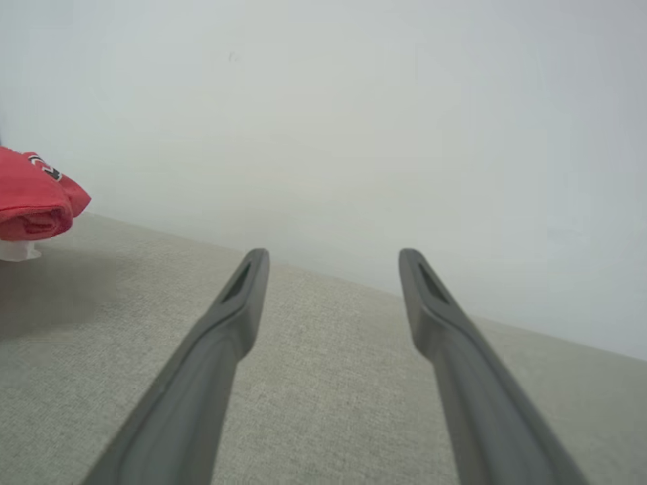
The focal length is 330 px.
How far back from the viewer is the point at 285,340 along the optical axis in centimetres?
28.9

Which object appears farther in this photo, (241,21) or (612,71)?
(241,21)

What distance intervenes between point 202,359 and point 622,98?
1.860ft

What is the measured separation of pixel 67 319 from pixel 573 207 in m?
0.619

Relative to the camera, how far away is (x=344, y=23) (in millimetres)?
467

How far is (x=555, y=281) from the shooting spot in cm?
50.6

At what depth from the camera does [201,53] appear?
54.6cm

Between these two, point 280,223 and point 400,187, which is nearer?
point 400,187

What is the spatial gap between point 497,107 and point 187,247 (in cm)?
46.7

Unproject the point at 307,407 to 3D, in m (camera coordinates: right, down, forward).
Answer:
(-0.011, 0.115, 0.231)

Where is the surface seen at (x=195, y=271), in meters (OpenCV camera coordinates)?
(-0.146, 0.032, 0.378)

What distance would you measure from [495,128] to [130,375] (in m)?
0.510

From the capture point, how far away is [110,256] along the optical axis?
38.7 cm

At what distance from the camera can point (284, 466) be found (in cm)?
19.3

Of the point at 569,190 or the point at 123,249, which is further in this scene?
the point at 569,190

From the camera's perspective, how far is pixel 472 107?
1.500ft

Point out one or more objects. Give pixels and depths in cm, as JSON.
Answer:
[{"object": "pale wall", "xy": [373, 101], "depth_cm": 49.4}, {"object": "bunched red jersey garment", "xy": [2, 195], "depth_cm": 21.0}]

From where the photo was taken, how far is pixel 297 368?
26.1cm
